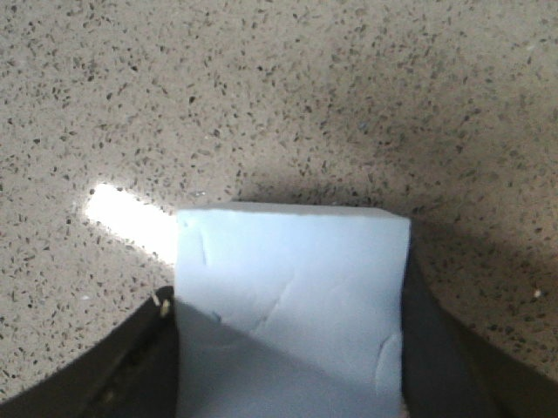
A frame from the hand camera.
### Estimate depth: the surface at [551, 55]. (Unit: inches) Leave out the unit.
6.2

### Now find how far the surface at [339, 61] is from the surface at [357, 67]. (Unit: inches) Leave out the unit.
0.3

### How far away from the viewer does the surface at [279, 83] sit, in inches? Leave out the unit.
6.6

### what depth is the surface at [178, 30] at
(Unit: inches) Leave out the unit.
6.7

